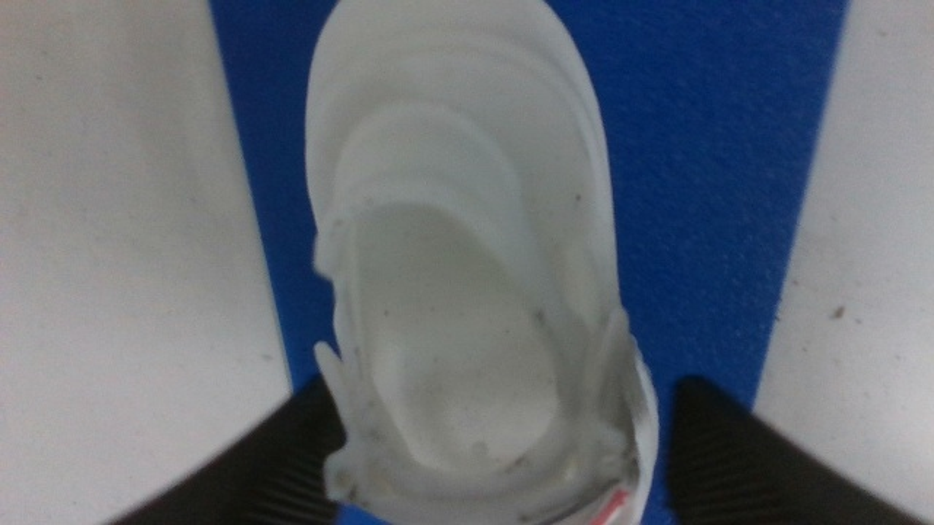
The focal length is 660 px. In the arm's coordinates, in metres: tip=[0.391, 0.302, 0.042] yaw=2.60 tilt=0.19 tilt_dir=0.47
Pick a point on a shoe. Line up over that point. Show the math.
Shoe: at (454, 293)
Spot straight below the gripper: (508, 383)
Error right in the image ≈ -0.012 m
Error up in the image ≈ 0.017 m
Image right, in the arm's axes = (cos(yaw), sin(yaw)) = (cos(2.60), sin(2.60)) = (-0.857, 0.516)
Image up, in the arm's axes = (-sin(yaw), cos(yaw)) = (-0.516, -0.857)
Move = error right × image right + error up × image up = -0.012 × (-0.857, 0.516) + 0.017 × (-0.516, -0.857) = (0.002, -0.021) m
New position = tip + move = (0.391, 0.302) + (0.002, -0.021) = (0.393, 0.281) m
Length of the move = √(0.002² + (-0.021)²) = 0.021 m
Lined up already (within 0.02 m)? 0.021 ≥ 0.02, so no
